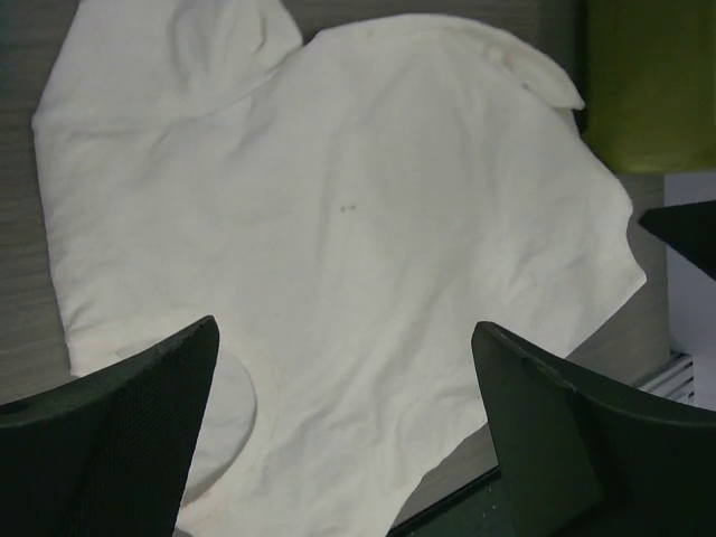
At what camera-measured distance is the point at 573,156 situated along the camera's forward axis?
1.871ft

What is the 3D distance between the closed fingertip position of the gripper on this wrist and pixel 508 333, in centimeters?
5.2

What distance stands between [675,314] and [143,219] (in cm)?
87.7

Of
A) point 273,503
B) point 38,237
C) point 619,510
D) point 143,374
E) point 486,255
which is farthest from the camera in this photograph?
point 486,255

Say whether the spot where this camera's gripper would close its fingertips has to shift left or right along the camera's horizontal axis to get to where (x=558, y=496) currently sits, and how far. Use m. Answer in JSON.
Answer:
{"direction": "right", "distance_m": 0.044}

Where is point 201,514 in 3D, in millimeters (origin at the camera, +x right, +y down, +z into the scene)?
(-139, 215, 385)

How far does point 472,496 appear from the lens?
0.554m

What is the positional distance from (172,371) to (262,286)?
11.13 inches

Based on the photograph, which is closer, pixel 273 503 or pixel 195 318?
pixel 195 318

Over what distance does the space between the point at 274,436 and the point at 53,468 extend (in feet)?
1.213

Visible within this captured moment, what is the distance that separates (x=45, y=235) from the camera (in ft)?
0.997

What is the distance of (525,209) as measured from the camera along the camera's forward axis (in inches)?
21.16

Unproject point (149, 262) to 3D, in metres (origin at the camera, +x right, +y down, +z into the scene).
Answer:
(-0.163, -0.007, 0.339)

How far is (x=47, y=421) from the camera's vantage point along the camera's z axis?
0.209 ft

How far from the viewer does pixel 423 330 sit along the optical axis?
482 mm

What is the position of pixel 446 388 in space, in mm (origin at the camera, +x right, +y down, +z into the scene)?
(102, 137, 510)

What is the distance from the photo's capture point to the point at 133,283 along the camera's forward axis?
335mm

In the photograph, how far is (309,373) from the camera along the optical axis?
42.0 centimetres

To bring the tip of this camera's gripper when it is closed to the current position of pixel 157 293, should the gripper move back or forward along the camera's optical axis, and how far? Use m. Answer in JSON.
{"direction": "forward", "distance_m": 0.195}

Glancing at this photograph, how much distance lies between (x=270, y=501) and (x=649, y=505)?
1.369 ft

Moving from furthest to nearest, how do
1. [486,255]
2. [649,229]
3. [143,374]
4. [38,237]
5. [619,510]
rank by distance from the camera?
[486,255] > [649,229] > [38,237] > [143,374] > [619,510]

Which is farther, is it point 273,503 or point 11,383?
point 273,503

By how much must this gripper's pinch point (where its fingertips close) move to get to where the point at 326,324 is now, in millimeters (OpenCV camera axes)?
(-28, 34, 273)

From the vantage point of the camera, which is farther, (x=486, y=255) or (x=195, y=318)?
(x=486, y=255)

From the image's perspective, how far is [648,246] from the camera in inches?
27.09

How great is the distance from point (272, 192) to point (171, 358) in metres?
0.290
